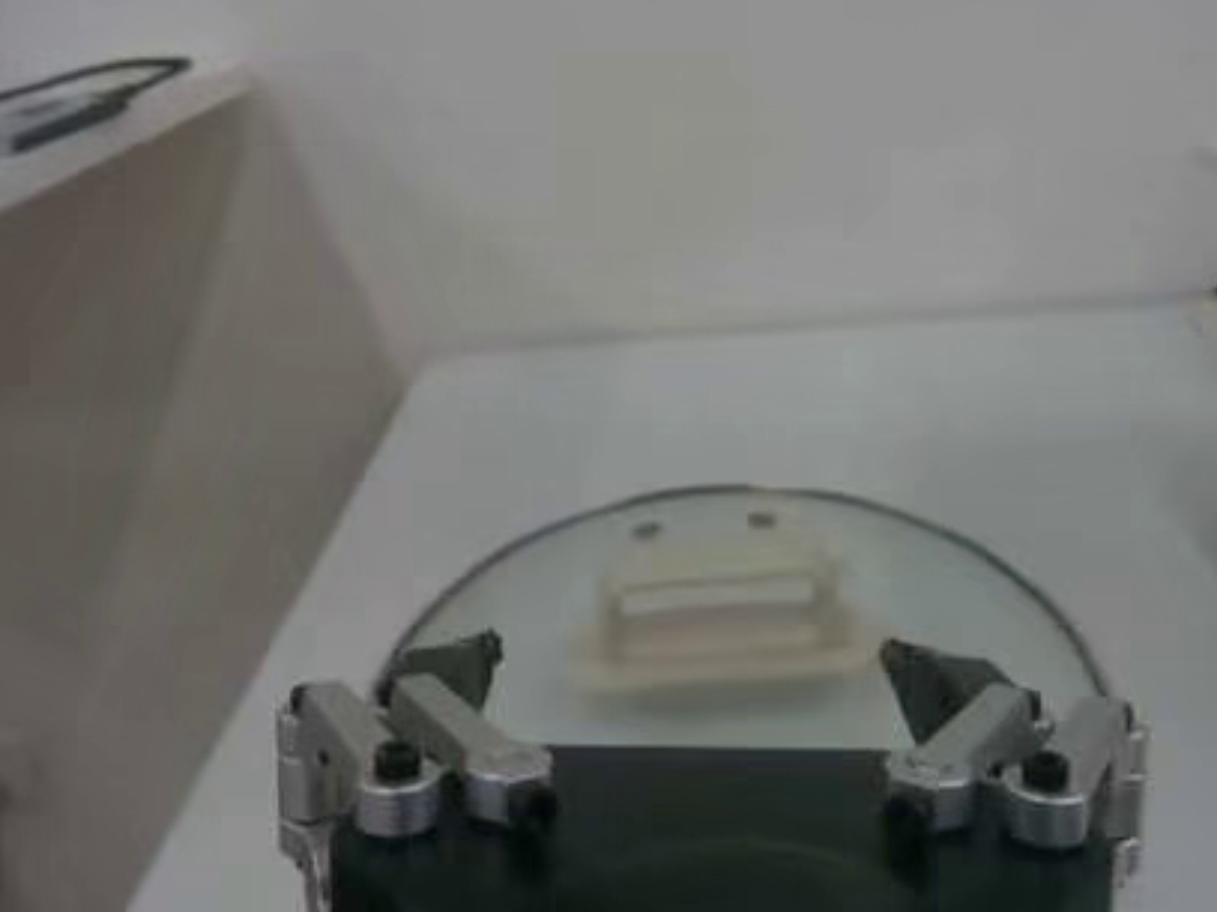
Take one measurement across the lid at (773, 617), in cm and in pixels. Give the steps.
Real span ~ 27.3 cm
Opposite edges: (429, 611), (1069, 623)
Apparent span = sqrt((1069 - 429)**2 + (623 - 611)**2) = 640 px
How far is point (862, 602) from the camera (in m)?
0.417
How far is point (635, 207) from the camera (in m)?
0.642
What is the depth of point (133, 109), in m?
0.473
